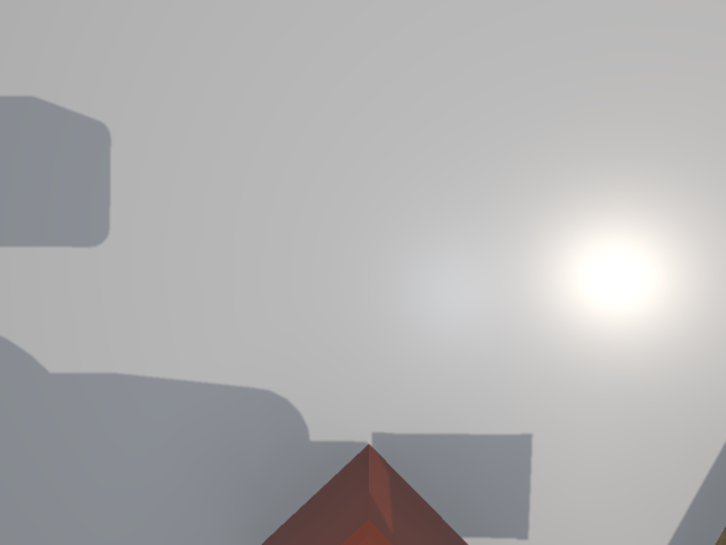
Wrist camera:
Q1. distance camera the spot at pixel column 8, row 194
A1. 13.6 centimeters

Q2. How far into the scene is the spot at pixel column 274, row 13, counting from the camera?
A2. 13.3 centimeters

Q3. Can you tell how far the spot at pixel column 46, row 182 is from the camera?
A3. 13.5 centimeters

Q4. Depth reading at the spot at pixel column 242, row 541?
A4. 13.9 centimeters

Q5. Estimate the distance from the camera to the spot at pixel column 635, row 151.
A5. 13.3 centimeters

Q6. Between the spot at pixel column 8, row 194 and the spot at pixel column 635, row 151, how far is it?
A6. 14.2 centimeters

